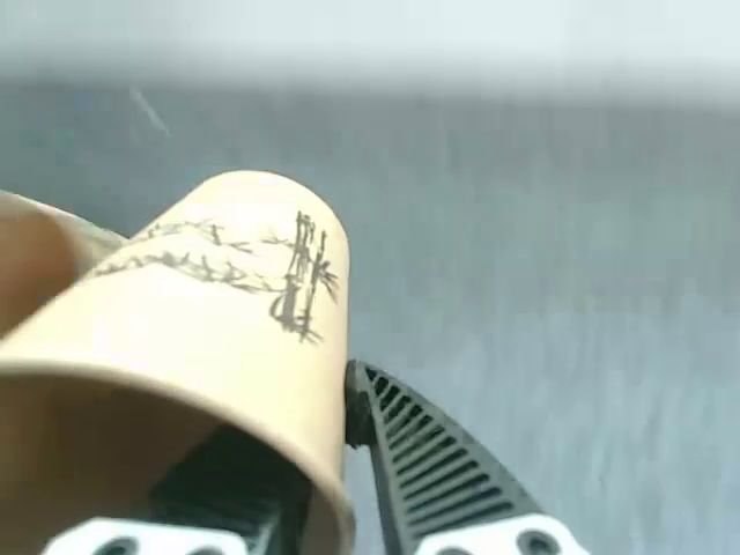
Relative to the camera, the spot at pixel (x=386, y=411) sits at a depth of 108 mm.
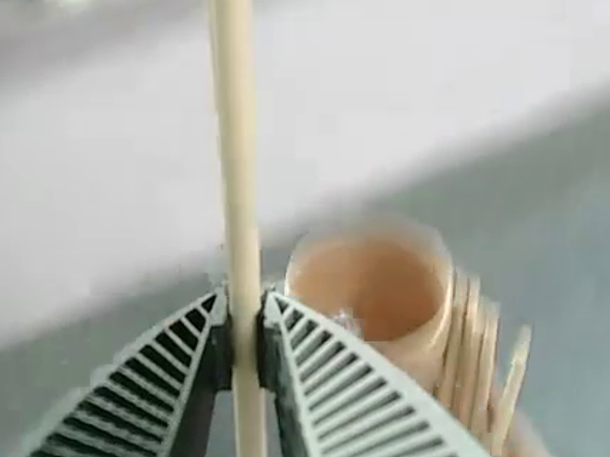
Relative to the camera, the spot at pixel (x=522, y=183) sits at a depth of 529 mm.
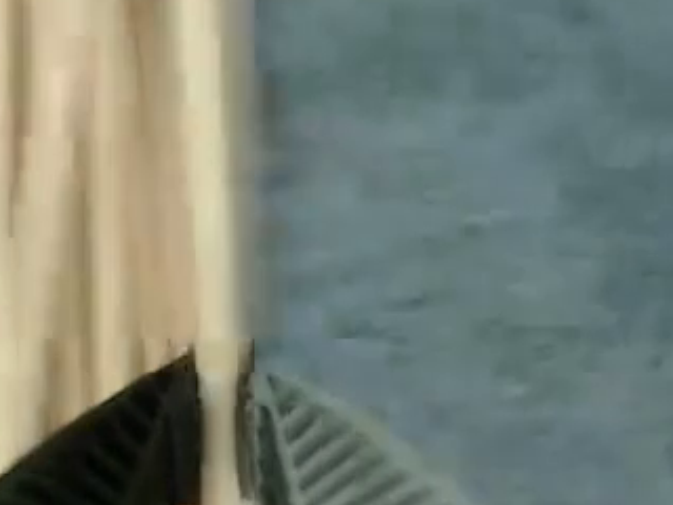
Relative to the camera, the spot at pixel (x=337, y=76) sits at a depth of 114 mm.
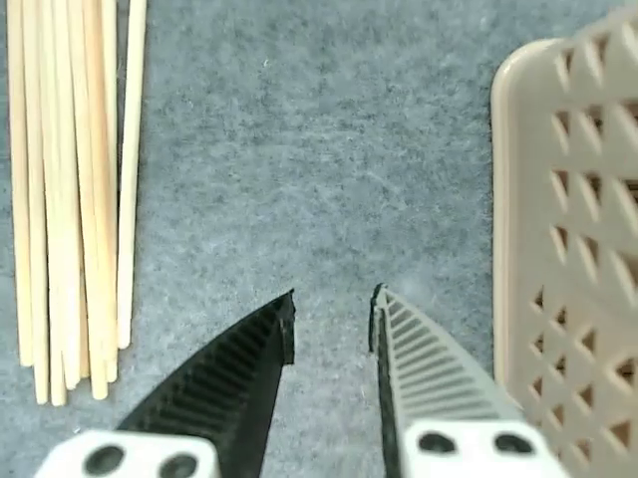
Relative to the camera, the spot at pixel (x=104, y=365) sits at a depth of 192 mm.
